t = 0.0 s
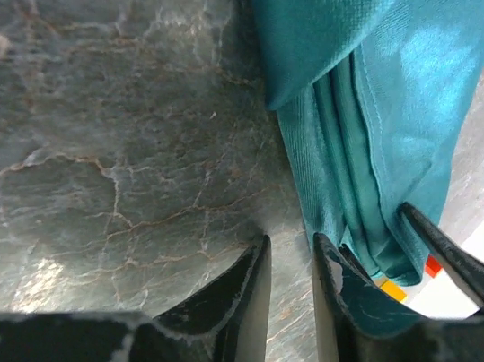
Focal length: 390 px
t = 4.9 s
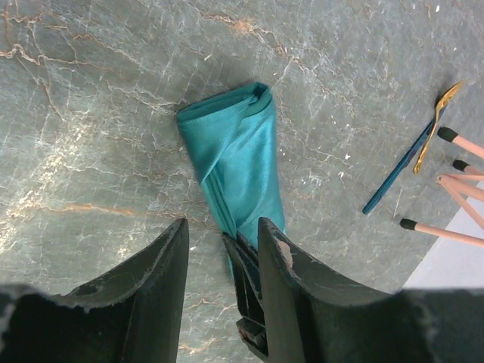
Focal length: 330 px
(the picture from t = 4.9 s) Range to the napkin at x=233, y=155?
About 28.4 cm from the camera.

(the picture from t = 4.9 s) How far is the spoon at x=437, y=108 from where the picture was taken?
The spoon at x=437, y=108 sits about 51.0 cm away.

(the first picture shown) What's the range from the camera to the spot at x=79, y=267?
I'd say 9.8 cm.

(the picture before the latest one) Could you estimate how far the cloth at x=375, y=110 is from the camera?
It's roughly 11.4 cm from the lens.

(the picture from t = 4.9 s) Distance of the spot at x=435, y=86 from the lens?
It's about 48.3 cm away.

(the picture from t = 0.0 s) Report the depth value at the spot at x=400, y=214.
Its depth is about 18.0 cm.

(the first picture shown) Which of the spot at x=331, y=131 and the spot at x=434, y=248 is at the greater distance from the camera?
The spot at x=434, y=248 is the farther one.

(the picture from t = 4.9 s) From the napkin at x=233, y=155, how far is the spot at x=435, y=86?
roughly 36.8 cm

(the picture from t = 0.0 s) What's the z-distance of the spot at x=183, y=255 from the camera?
It's about 12.3 cm away.

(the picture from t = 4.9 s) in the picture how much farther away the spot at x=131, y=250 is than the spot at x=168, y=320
Roughly 17.7 cm.

